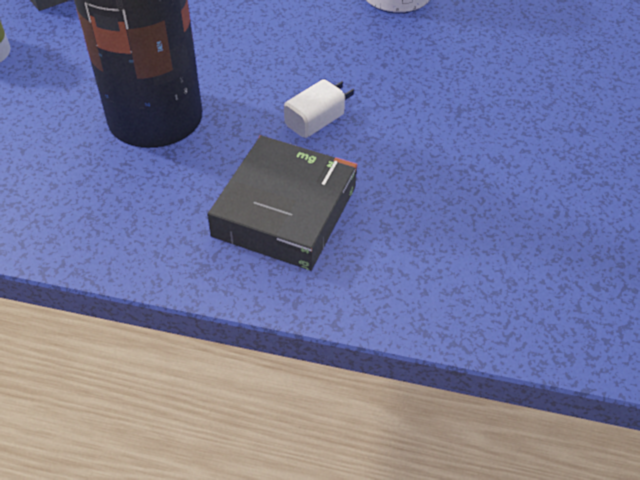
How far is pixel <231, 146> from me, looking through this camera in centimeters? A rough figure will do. 59 centimetres.
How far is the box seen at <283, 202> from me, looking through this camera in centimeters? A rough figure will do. 51 centimetres.
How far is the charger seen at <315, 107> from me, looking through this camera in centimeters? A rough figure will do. 58 centimetres.
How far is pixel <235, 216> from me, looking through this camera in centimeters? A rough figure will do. 51 centimetres.
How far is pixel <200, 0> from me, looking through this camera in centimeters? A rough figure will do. 71 centimetres.
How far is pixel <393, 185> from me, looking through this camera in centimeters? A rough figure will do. 56 centimetres.
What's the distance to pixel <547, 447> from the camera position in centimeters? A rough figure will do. 124 centimetres.
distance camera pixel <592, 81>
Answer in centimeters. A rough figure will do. 64 centimetres.
